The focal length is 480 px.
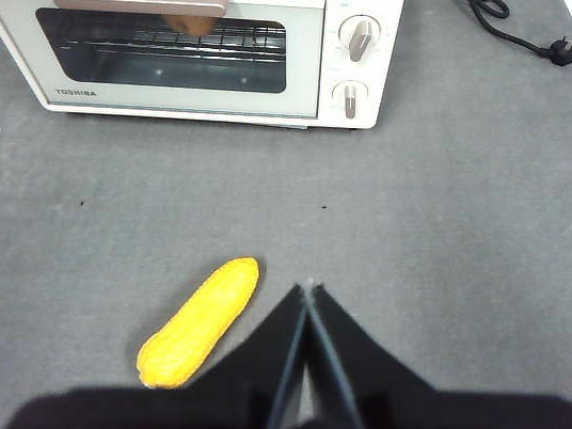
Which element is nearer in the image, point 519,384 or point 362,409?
point 362,409

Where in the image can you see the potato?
[186, 22]

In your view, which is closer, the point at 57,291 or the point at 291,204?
the point at 57,291

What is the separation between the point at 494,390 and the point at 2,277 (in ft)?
1.483

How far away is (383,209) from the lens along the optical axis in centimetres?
50.5

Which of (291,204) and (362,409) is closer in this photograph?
(362,409)

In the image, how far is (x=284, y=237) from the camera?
487mm

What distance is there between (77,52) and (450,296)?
0.424 meters

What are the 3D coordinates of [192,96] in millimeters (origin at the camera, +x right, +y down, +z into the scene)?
(-97, -124, 506)

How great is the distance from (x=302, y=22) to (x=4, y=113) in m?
0.368

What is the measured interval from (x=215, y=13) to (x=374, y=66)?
0.509 ft

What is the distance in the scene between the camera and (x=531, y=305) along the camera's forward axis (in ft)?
1.479

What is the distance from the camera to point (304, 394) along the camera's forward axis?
402 mm

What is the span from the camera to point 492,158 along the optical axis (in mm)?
541

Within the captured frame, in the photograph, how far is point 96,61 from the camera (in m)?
0.475

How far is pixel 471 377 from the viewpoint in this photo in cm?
41.7

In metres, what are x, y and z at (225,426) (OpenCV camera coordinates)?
(-0.007, 0.023, 0.054)

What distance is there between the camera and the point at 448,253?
479 mm
